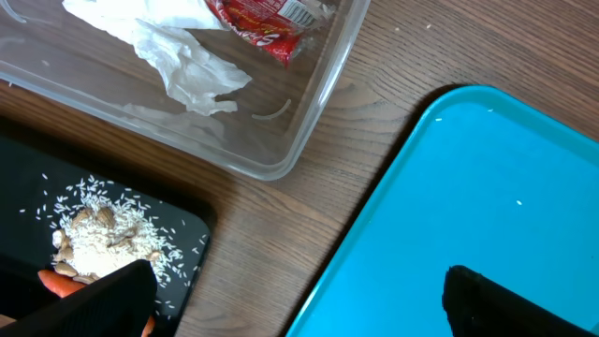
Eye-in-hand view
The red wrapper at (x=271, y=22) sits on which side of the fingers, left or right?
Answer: Left, judging by the image.
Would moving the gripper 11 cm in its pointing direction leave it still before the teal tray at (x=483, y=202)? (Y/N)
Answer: Y
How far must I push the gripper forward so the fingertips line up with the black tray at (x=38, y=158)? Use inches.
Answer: Roughly 8 in.
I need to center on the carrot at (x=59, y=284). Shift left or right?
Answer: Left, I think.
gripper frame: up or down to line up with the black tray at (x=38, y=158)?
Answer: Move down.
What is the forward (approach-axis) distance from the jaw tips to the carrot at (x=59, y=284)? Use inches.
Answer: 6 in from the fingertips.
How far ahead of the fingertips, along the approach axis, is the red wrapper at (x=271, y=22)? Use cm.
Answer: Close to 18 cm.
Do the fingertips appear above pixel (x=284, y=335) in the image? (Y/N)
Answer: Y.
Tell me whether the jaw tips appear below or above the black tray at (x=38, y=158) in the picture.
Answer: The jaw tips appear below the black tray at (x=38, y=158) in the picture.
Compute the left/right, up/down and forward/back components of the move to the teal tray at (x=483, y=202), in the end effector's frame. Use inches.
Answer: It's 7 in right, 3 in down and 7 in forward in the gripper's frame.
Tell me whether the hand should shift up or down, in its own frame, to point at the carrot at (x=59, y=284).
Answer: To aim directly at the carrot at (x=59, y=284), the end effector must shift, in its own frame, down.
